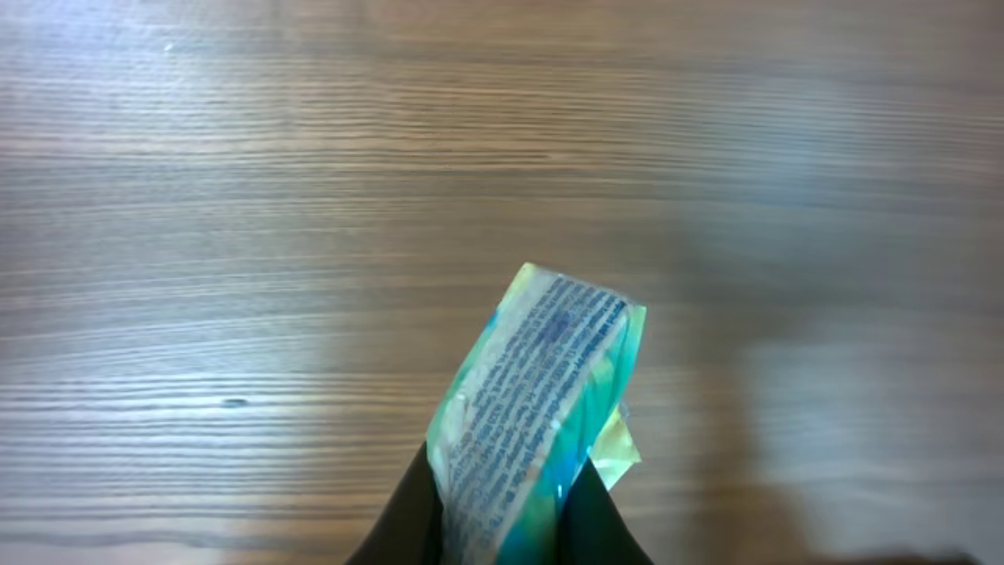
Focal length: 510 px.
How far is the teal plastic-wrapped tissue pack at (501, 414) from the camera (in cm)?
8.4
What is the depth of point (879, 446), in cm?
39.0
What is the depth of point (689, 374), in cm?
33.8
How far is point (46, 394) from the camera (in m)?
0.282
